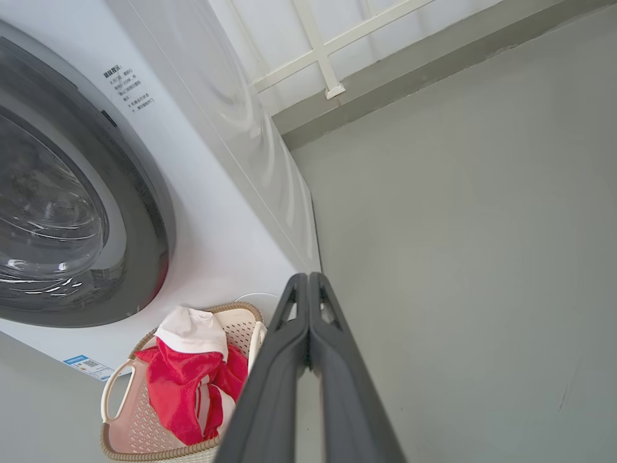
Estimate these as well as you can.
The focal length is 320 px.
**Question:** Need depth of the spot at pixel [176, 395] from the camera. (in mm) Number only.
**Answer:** 451

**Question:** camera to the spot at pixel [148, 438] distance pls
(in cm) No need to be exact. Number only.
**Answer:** 53

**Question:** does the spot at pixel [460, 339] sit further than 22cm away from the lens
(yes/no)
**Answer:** yes

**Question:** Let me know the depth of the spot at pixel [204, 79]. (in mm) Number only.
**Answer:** 459

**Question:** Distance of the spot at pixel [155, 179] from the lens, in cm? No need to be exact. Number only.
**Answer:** 41

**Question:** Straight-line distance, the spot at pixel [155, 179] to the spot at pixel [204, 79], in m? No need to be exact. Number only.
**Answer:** 0.17

